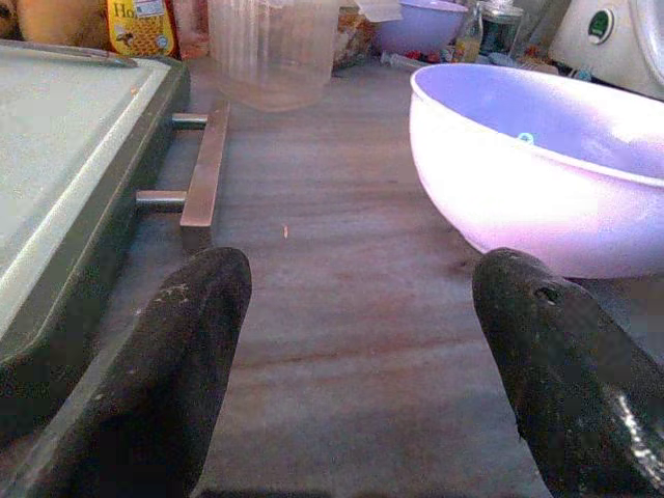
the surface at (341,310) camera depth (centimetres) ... 14.8
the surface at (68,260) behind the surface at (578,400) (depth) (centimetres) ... 5.9
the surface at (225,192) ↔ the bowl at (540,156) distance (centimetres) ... 13.8
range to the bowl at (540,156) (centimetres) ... 12.6
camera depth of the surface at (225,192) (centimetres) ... 20.3
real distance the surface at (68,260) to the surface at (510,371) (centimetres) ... 11.9
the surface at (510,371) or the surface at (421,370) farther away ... surface at (421,370)
